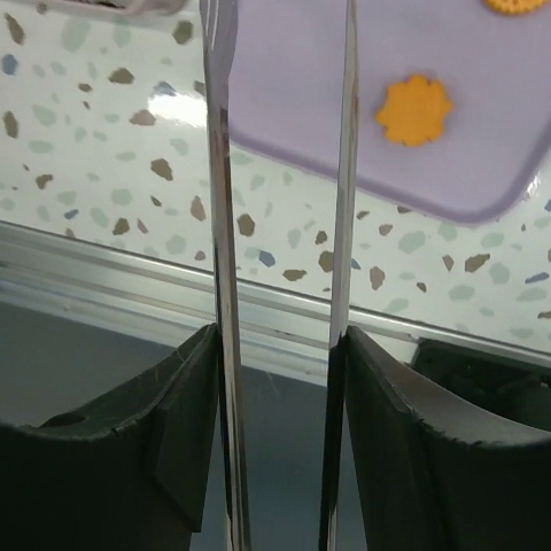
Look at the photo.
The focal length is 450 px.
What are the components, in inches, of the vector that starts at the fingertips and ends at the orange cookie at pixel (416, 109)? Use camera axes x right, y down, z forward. 3.2, -4.9, 5.1
